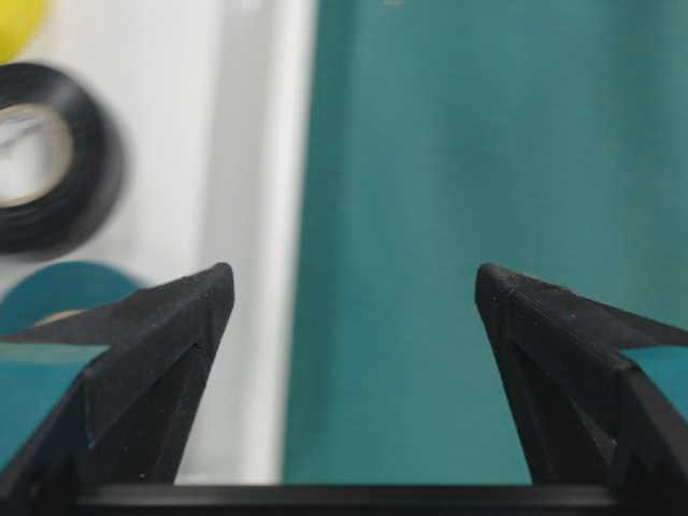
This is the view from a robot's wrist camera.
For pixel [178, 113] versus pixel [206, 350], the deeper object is pixel [178, 113].
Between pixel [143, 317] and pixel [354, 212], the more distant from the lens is pixel [354, 212].
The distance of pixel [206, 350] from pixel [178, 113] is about 14.1 centimeters.
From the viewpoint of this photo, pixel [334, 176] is 25.5 centimeters away.
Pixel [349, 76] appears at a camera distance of 26.2 centimeters.
